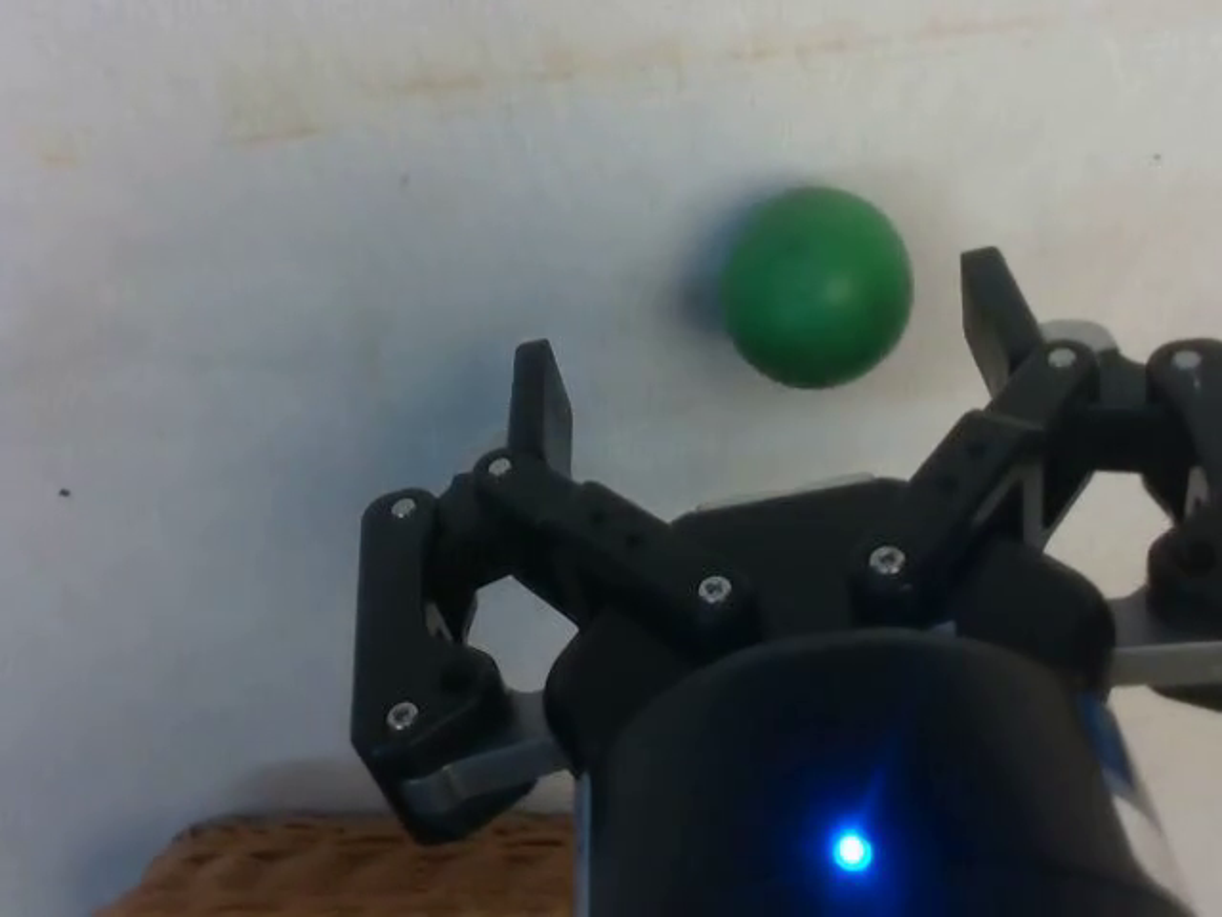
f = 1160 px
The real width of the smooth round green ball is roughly 1.5 inches.
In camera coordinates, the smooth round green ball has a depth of 9.3 inches.
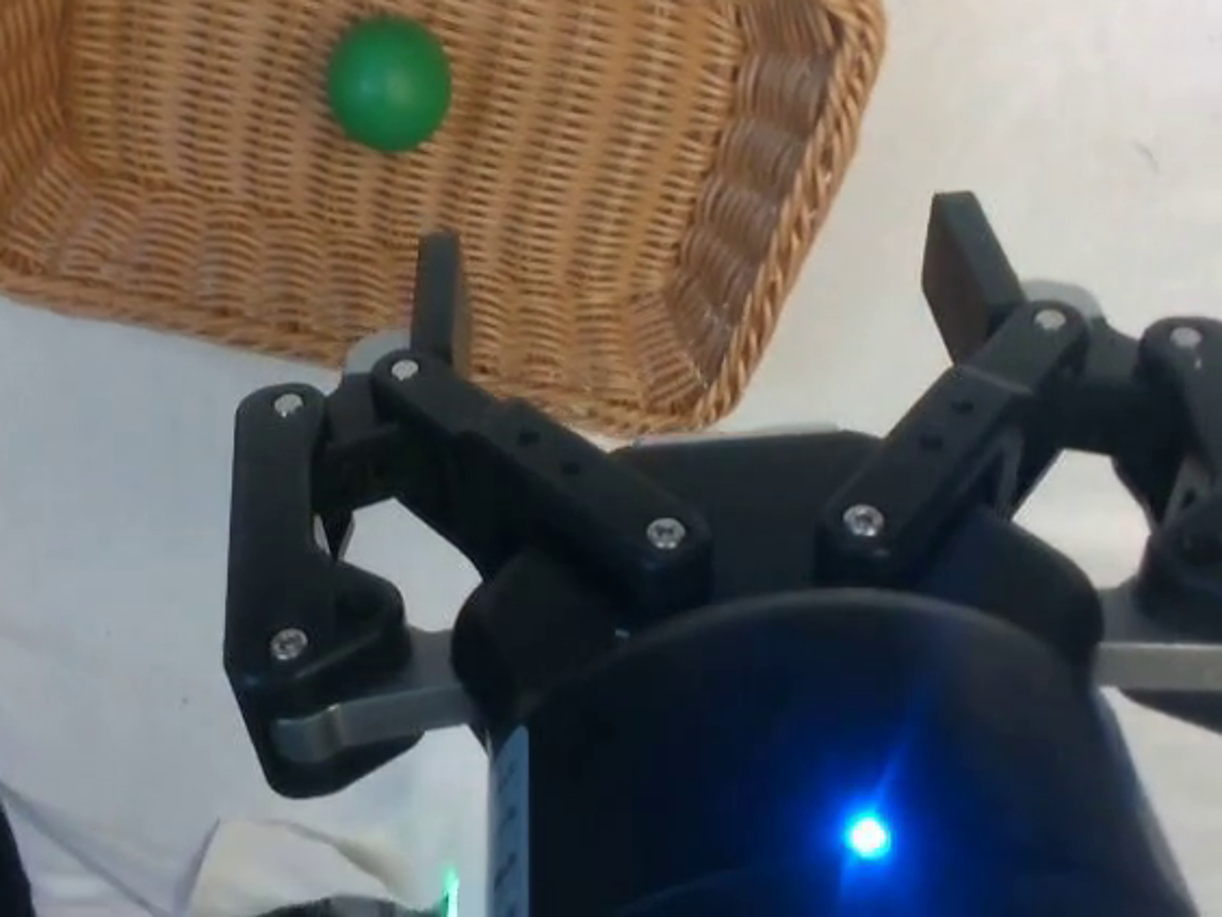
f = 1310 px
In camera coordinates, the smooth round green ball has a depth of 17.4 inches.
